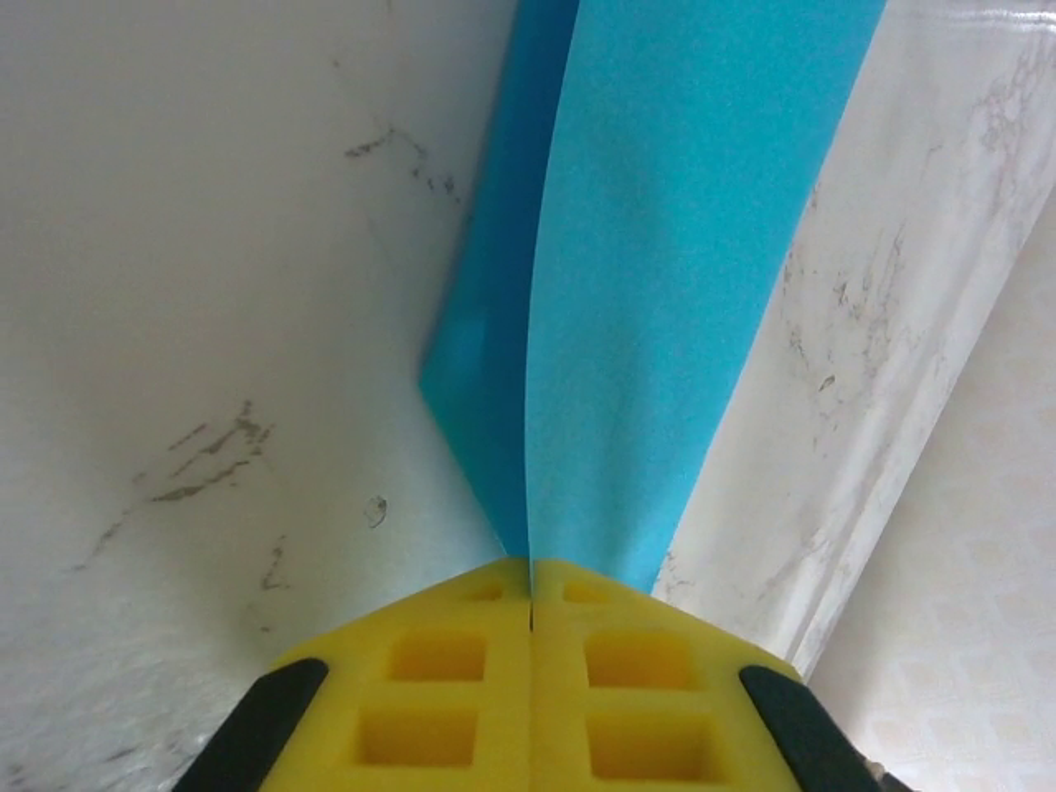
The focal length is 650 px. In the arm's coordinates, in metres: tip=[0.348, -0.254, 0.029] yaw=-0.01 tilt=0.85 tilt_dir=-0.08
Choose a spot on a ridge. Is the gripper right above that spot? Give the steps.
Ridge: pixel (530, 363)
Going straight down, the gripper lands at: (453, 537)
Gap right in the image ≈ 0.015 m
Gap up in the image ≈ 0.027 m
Image right, in the arm's axes = (cos(yaw), sin(yaw)) = (cos(-0.01), sin(-0.01)) = (1.000, -0.010)
Image up, in the arm's axes = (-sin(yaw), cos(yaw)) = (0.010, 1.000)
Move = gap right × image right + gap up × image up = 0.015 × (1.000, -0.010) + 0.027 × (0.010, 1.000) = (0.015, 0.027) m
New position = tip + move = (0.348, -0.254) + (0.015, 0.027) = (0.363, -0.227) m
Length of the move = √(0.015² + 0.027²) = 0.031 m
Lined up (within 0.02 m)? 0.031 ≥ 0.02, so no
